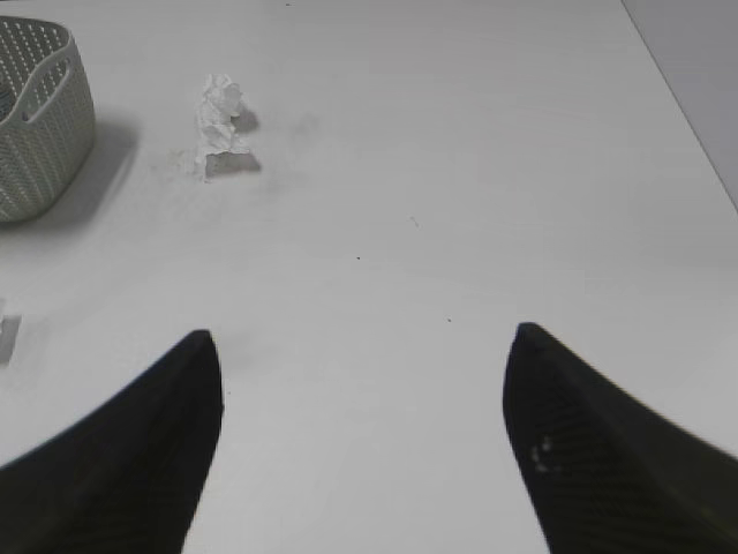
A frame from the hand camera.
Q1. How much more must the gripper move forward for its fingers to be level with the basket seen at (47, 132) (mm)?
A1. Around 304 millimetres.

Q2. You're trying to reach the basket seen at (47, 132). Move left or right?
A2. Left.

